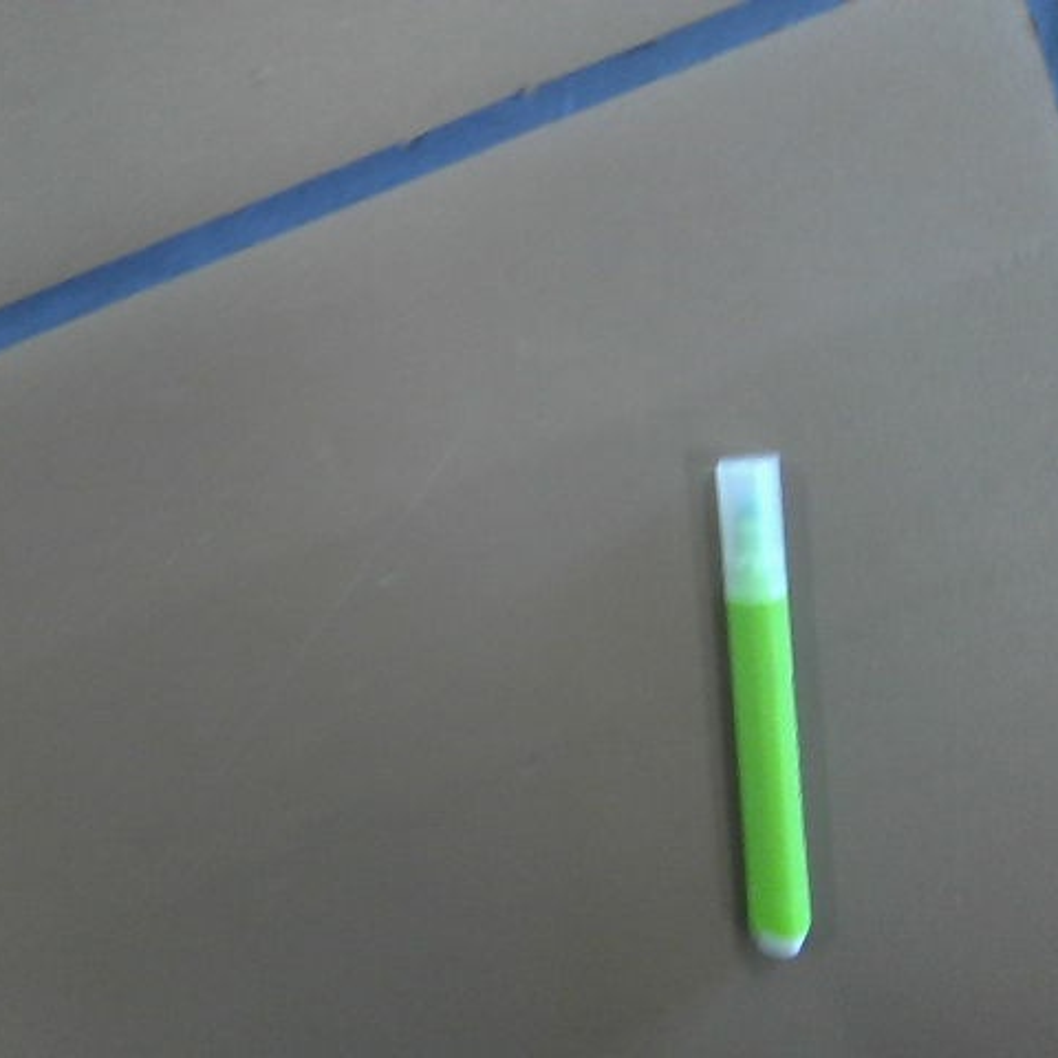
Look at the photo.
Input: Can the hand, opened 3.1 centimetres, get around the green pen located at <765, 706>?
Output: Yes
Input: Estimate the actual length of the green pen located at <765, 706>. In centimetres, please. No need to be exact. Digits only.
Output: 13
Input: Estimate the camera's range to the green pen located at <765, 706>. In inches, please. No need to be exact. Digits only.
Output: 10
